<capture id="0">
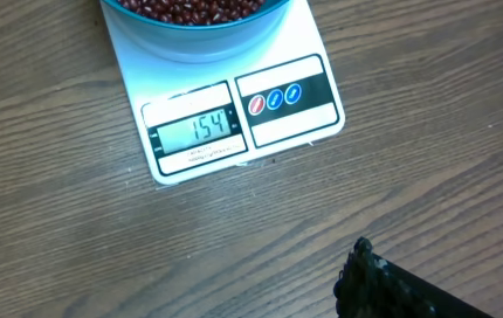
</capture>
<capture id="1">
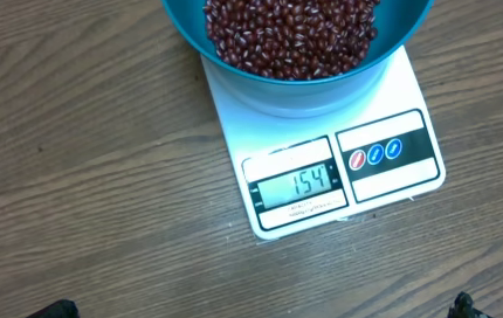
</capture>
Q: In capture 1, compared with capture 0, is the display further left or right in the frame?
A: right
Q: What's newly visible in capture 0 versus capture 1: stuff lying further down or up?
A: down
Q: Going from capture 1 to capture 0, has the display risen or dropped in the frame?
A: risen
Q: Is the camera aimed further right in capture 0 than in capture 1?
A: yes
